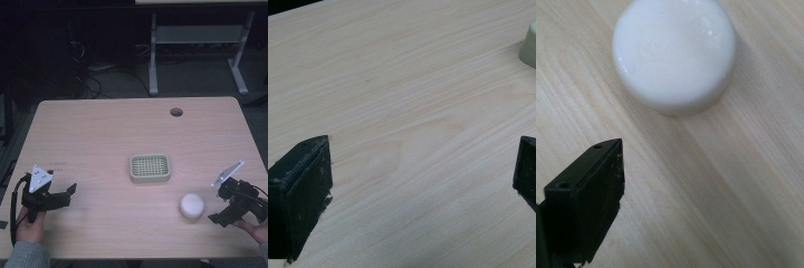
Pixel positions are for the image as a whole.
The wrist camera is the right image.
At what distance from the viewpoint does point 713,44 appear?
117 mm

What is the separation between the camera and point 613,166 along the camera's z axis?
0.09m

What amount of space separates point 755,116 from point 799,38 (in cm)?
5.8

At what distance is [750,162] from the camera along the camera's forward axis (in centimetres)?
14.8

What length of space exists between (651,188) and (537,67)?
0.11 metres

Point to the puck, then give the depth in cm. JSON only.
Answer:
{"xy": [674, 51], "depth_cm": 11.9}

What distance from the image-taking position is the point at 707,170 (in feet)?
0.49

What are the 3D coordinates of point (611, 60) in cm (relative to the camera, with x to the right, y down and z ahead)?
(-3.7, -4.7, 16.0)

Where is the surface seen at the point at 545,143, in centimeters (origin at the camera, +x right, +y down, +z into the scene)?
(-7.9, 0.6, 16.2)

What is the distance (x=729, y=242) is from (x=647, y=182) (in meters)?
0.06

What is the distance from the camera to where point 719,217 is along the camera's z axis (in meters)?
0.15

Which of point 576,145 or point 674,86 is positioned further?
point 576,145

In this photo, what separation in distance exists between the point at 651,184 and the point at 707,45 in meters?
0.09

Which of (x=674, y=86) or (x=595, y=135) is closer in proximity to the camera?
(x=674, y=86)

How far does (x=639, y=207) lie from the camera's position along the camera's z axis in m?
0.15

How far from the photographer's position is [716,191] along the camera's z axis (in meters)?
0.15

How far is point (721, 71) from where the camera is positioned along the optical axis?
117mm
